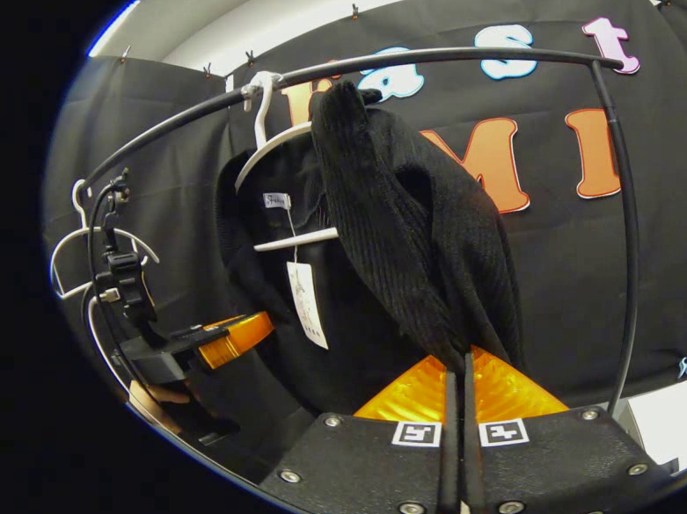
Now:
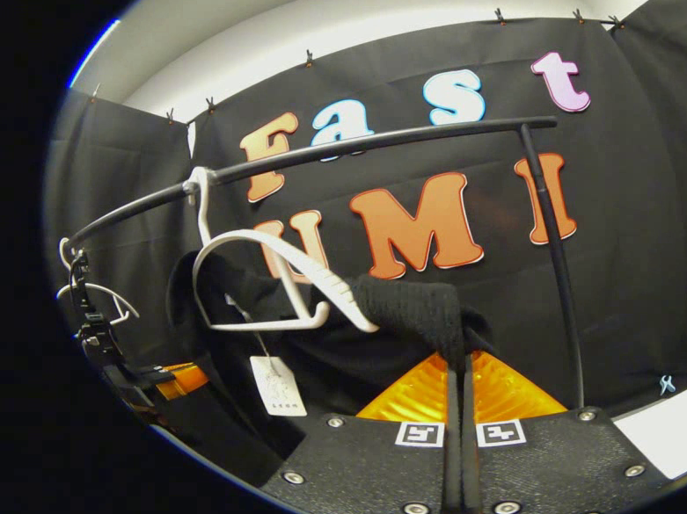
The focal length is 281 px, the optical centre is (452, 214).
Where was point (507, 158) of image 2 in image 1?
[559, 109]
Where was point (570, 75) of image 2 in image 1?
[620, 39]
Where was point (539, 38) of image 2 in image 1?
[589, 3]
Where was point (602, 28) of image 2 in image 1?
[650, 3]
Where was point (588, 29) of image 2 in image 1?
[636, 1]
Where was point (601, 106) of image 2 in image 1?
[650, 72]
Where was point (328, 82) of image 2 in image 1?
[376, 32]
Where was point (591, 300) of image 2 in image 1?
[630, 262]
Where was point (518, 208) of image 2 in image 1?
[566, 160]
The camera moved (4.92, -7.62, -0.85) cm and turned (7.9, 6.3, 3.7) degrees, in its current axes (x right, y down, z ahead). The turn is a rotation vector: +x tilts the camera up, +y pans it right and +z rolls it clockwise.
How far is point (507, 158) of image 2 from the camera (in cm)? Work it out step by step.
In image 1: (559, 109)
Lens distortion: too large to triangulate
Estimated depth ≈ 91.5 cm
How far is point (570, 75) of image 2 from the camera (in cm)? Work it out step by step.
In image 1: (620, 39)
Lens distortion: too large to triangulate
Estimated depth ≈ 91.6 cm
